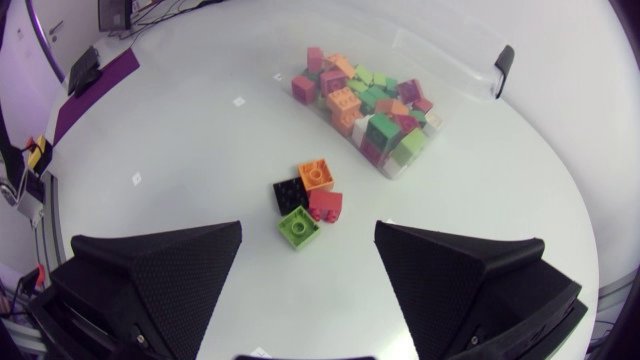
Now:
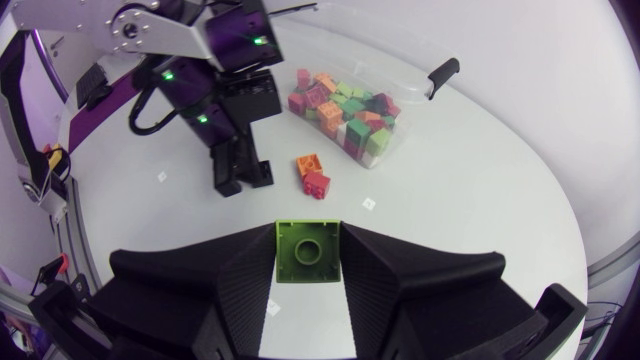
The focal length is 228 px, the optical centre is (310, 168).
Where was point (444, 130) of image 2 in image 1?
[477, 132]
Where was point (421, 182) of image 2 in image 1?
[453, 198]
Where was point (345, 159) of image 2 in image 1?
[362, 165]
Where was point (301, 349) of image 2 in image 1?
out of view
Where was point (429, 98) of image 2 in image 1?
[496, 96]
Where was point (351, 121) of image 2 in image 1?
[373, 116]
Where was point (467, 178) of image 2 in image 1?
[502, 193]
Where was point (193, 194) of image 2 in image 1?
[169, 202]
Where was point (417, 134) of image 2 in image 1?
[448, 135]
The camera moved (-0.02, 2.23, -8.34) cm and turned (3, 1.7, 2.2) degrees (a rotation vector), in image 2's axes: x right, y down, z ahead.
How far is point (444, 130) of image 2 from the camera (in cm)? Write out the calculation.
Match in image 1: (477, 132)
Lens distortion: too large to triangulate
Estimated depth ≈ 41.2 cm
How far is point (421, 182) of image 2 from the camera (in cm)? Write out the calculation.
Match in image 1: (453, 198)
Lens distortion: too large to triangulate
Estimated depth ≈ 34.1 cm
